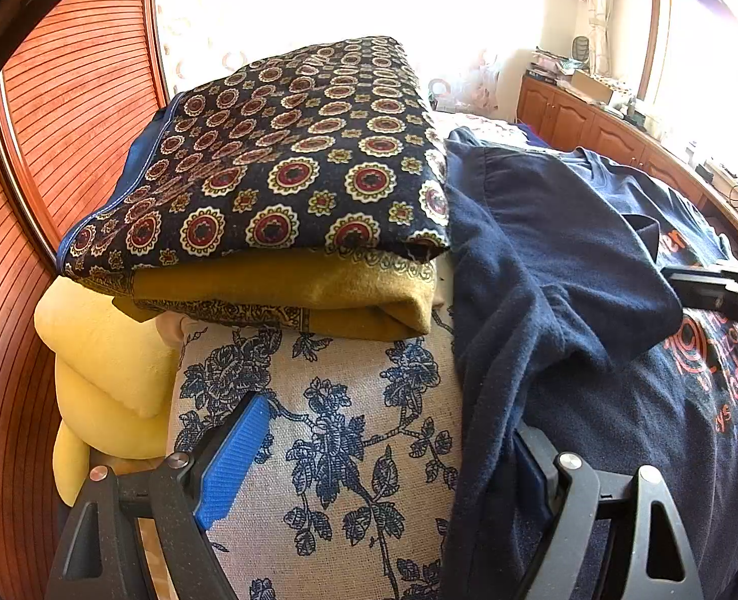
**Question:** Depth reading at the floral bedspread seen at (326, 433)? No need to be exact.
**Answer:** ~106 millimeters

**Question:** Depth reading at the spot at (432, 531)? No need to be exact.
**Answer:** ~82 millimeters

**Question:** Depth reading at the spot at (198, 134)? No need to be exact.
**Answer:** ~125 millimeters

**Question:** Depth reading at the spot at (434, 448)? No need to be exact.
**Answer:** ~101 millimeters

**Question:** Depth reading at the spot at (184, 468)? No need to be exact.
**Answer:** ~64 millimeters

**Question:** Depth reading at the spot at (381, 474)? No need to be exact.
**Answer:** ~96 millimeters

